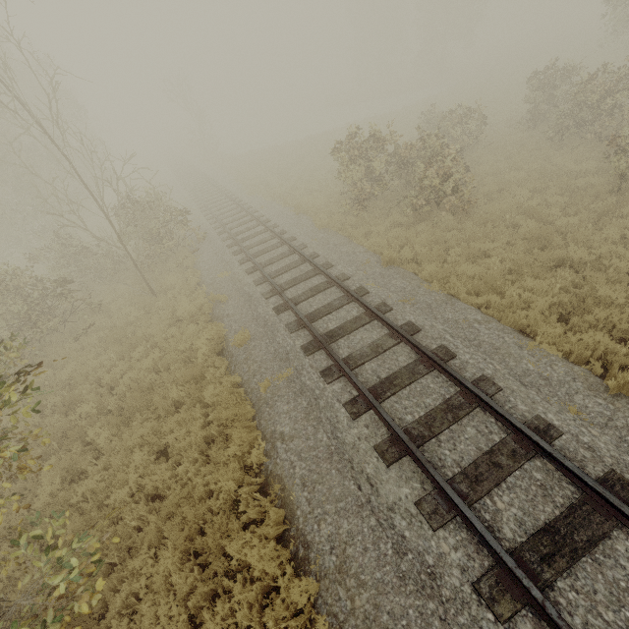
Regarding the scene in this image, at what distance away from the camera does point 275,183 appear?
21.3m

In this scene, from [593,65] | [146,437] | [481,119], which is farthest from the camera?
[593,65]

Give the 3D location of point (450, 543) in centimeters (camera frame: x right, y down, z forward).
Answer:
(179, 302, 413)

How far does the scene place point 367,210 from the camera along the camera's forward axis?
44.8 feet

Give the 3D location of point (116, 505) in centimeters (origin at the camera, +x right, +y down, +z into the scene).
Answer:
(-375, 362, 595)

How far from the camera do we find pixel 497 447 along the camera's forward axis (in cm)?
484

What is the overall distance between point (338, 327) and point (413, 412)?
2.88 m

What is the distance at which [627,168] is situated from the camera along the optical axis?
35.0 ft

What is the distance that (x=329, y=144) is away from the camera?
87.6ft

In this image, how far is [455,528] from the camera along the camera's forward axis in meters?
4.25

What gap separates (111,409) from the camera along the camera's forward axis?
839 centimetres

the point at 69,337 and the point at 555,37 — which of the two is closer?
the point at 69,337

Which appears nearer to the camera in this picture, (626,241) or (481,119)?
(626,241)

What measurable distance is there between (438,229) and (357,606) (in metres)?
10.0

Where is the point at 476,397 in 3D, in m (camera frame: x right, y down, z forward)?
(2.84, 1.46, 5.52)

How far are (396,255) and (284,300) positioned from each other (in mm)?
3688

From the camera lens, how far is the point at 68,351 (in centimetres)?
1093

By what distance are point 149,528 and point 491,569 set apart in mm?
5431

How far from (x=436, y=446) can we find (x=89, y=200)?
28.3 m

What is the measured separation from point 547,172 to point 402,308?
10071 millimetres

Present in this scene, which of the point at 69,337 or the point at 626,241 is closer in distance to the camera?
the point at 626,241

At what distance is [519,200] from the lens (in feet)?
37.3

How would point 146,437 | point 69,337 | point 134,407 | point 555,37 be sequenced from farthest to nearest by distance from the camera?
point 555,37, point 69,337, point 134,407, point 146,437
